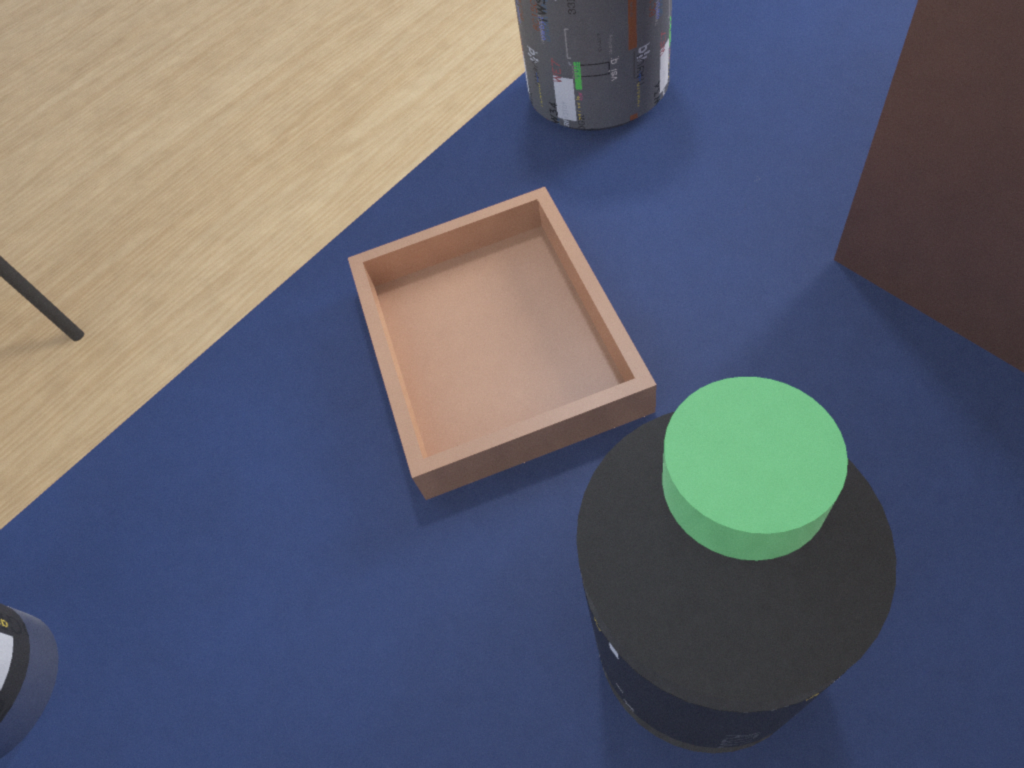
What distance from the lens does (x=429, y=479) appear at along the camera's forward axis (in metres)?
0.267

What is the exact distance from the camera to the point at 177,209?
1729 mm

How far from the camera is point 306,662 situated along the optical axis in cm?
25.2

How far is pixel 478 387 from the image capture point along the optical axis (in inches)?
11.78

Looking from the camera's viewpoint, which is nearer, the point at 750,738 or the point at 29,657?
the point at 750,738

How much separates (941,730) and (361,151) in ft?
5.700

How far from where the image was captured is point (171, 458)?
12.10 inches

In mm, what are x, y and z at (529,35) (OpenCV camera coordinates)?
(8, -168, 346)

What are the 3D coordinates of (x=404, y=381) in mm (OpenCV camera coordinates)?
(-46, -1, 307)

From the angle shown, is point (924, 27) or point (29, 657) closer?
point (924, 27)

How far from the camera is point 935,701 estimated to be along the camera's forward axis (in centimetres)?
21.7

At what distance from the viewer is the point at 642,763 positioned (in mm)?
220

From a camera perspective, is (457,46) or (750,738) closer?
(750,738)

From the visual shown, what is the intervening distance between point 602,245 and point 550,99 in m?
0.090

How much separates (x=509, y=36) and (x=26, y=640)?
6.374 feet

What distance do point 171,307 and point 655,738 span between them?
156.6cm

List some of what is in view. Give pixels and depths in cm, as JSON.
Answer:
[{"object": "bottle", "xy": [732, 564], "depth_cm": 13.0}]

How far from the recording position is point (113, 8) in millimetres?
2327
